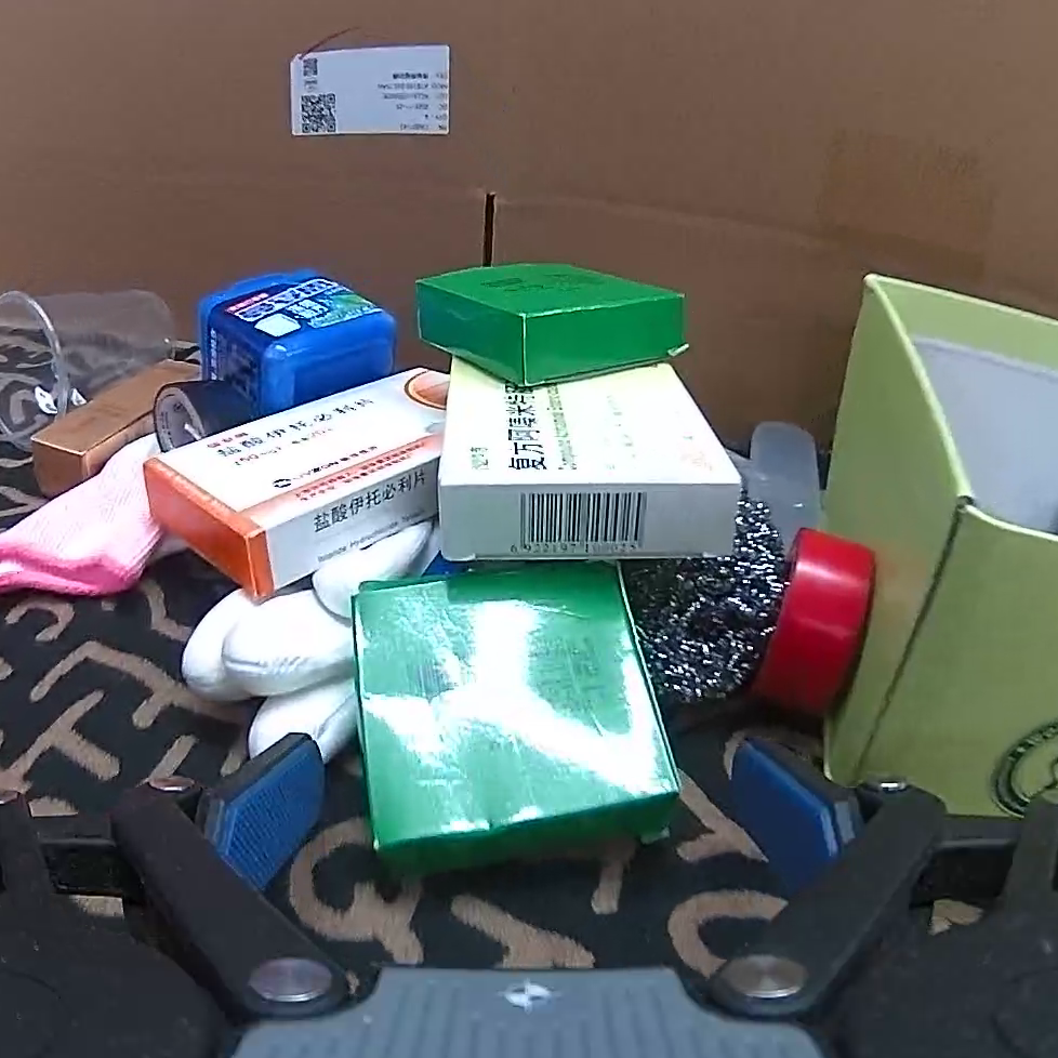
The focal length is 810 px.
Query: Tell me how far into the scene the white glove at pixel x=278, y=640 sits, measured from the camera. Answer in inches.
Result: 6.8 in
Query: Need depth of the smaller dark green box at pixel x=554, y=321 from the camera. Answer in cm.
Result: 20.8 cm
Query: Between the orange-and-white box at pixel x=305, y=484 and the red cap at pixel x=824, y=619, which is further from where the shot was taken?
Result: the orange-and-white box
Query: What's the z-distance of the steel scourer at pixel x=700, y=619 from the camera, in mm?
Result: 185 mm
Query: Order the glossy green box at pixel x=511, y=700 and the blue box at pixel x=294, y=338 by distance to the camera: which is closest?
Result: the glossy green box
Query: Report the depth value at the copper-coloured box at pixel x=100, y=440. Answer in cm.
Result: 24.9 cm
